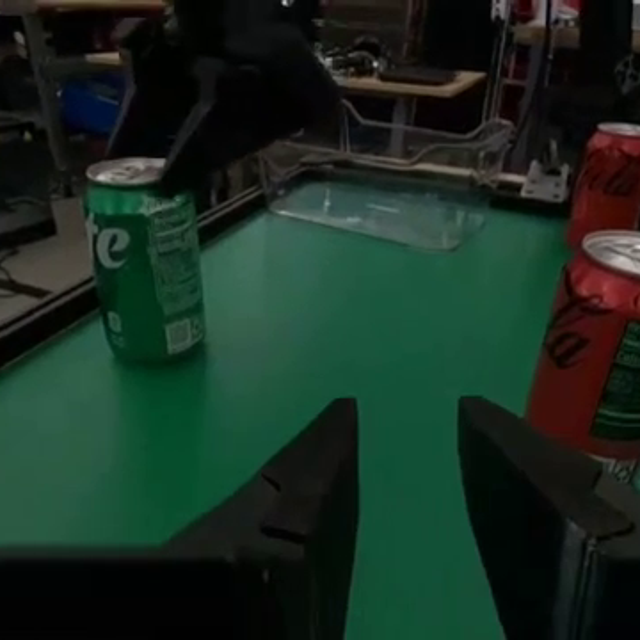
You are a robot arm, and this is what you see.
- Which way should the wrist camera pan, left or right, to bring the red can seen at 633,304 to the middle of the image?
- right
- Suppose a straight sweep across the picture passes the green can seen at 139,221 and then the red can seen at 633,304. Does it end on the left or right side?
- right
